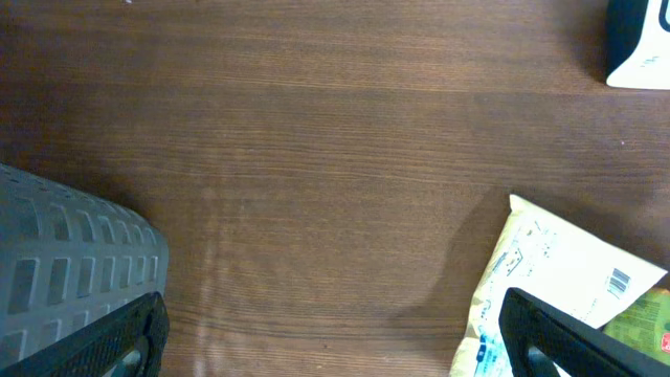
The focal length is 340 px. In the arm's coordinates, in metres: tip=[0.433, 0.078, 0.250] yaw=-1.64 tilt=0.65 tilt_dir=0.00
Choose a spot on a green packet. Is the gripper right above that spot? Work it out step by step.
Green packet: at (639, 328)
Spot straight below the gripper: (347, 271)
Gap right in the picture ≈ 0.249 m
Gap up in the picture ≈ -0.043 m
Picture right, in the arm's axes = (cos(yaw), sin(yaw)) = (cos(-1.64), sin(-1.64)) = (-0.069, -0.998)
Picture up, in the arm's axes = (-sin(yaw), cos(yaw)) = (0.998, -0.069)
Move = gap right × picture right + gap up × picture up = 0.249 × (-0.069, -0.998) + (-0.043) × (0.998, -0.069) = (-0.060, -0.246) m
Target = tip + move = (0.433, 0.078) + (-0.060, -0.246) = (0.373, -0.168) m
Distance to move = √((-0.060)² + (-0.246)²) = 0.253 m
Lined up (within 0.02 m)? 0.253 ≥ 0.02, so no
